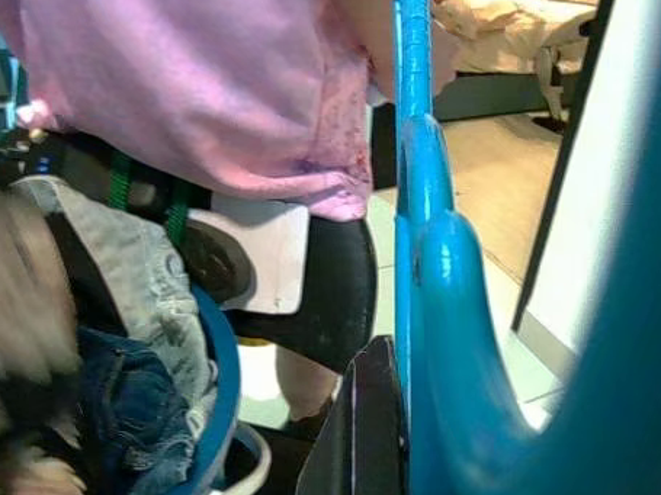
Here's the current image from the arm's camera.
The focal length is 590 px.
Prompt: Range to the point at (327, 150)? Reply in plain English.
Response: Its depth is about 446 millimeters.

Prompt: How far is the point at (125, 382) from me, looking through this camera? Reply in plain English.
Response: The depth is 308 millimeters.

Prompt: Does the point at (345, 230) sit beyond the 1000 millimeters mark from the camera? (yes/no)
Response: no

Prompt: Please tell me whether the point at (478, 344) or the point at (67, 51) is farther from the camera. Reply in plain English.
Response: The point at (67, 51) is farther.

